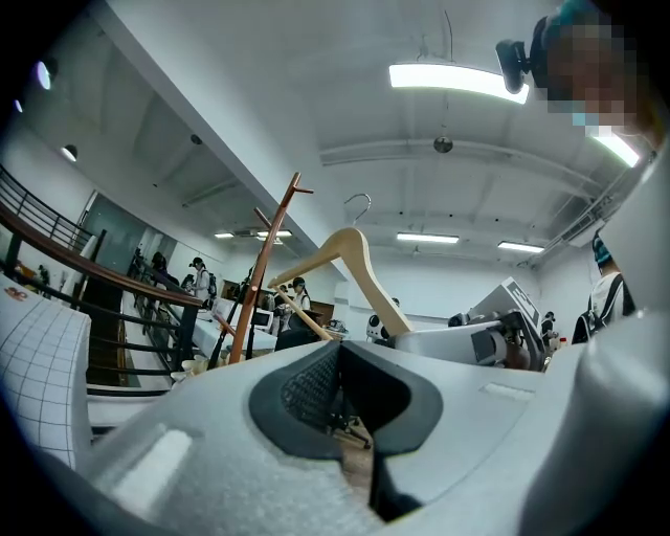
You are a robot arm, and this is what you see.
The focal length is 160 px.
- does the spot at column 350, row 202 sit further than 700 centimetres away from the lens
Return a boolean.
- false
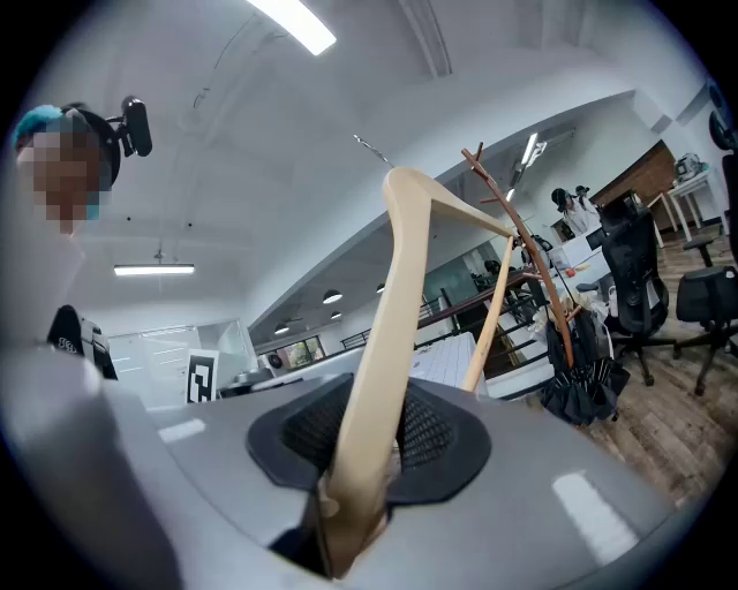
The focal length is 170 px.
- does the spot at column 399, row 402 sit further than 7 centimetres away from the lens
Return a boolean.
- true
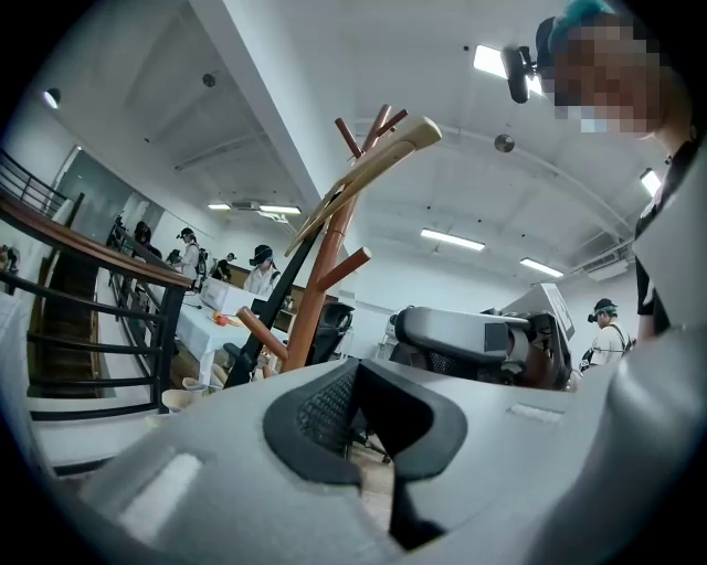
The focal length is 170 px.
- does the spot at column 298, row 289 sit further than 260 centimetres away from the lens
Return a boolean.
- true
